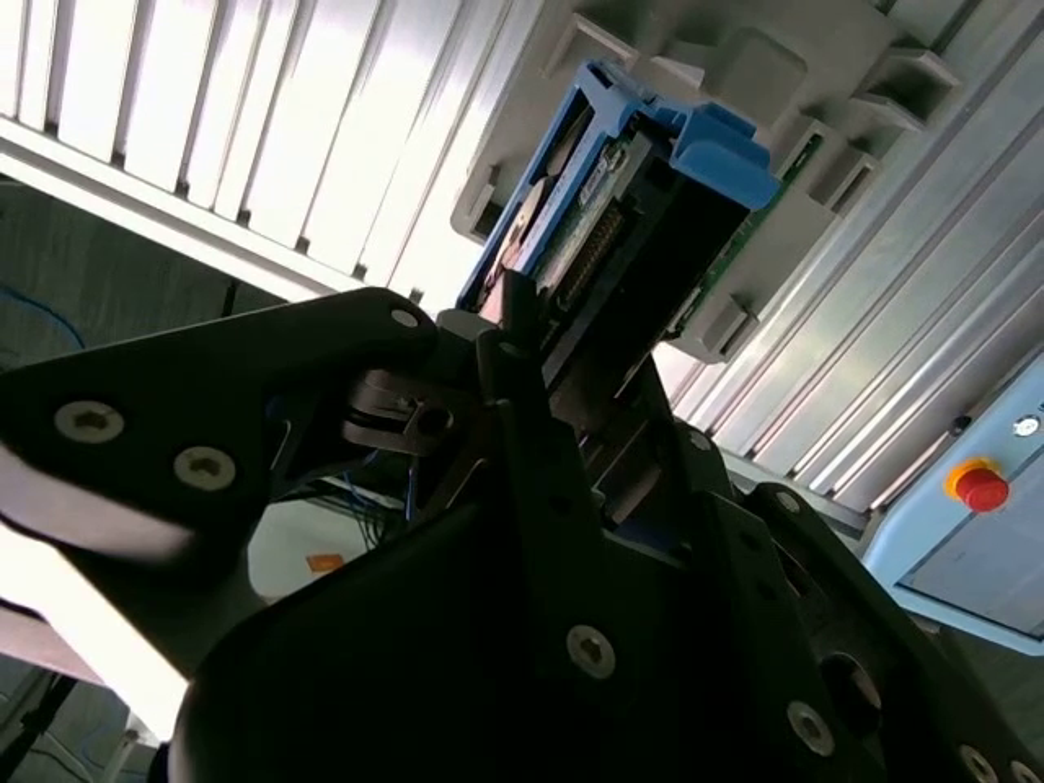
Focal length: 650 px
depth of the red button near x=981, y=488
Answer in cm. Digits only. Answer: 43
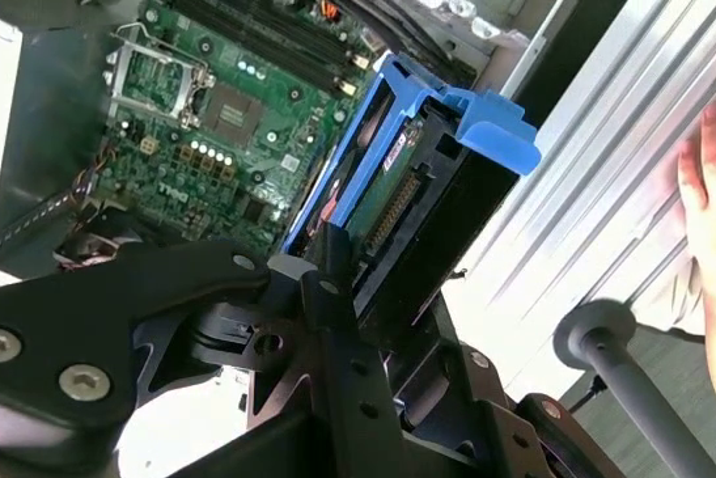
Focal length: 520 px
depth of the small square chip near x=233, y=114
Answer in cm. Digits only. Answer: 41
